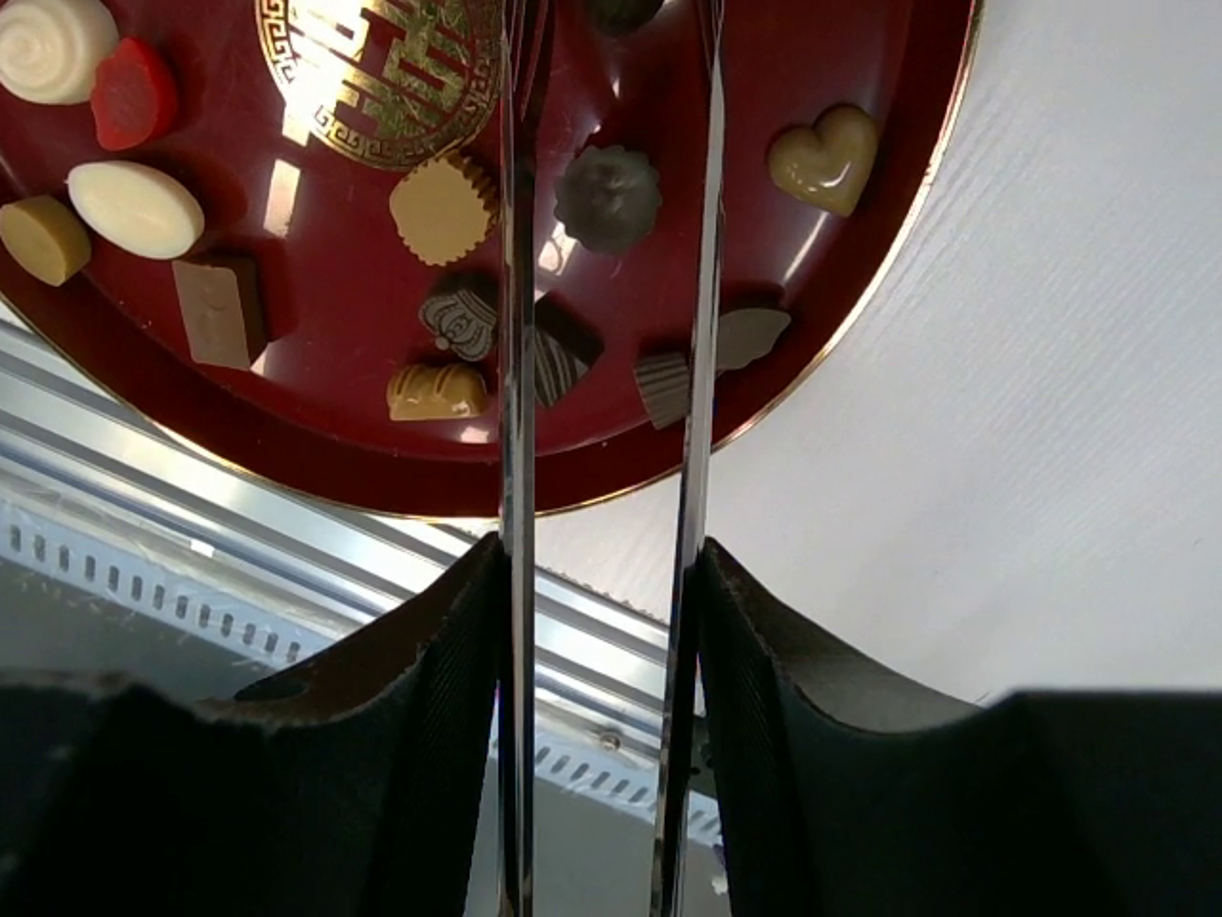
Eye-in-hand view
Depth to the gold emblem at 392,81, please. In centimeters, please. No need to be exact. 21 centimeters or so.
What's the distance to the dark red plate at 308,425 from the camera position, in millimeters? 278 millimeters, roughly.
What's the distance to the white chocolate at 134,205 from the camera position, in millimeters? About 222 millimeters from the camera.
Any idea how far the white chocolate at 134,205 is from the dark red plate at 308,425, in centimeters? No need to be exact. Looks like 9 centimeters.
